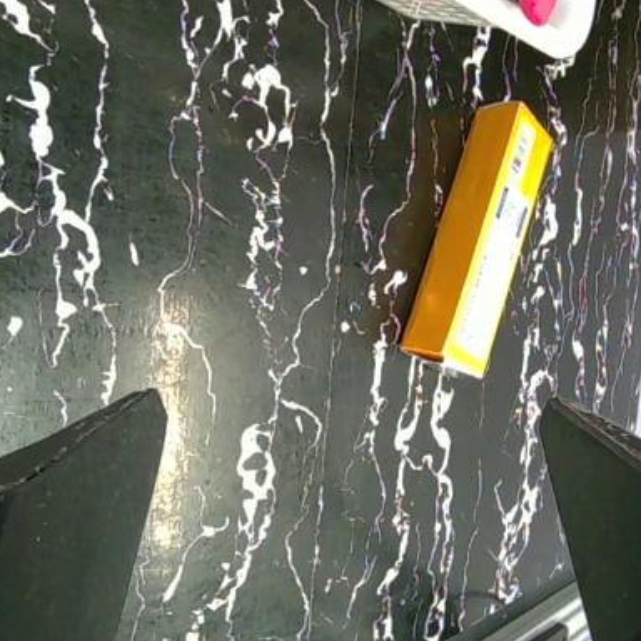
How far is the box seen at column 459, row 301 from my fingertips? Use a full sentence.
=> The box seen at column 459, row 301 lies roughly 275 millimetres from the fingertips.
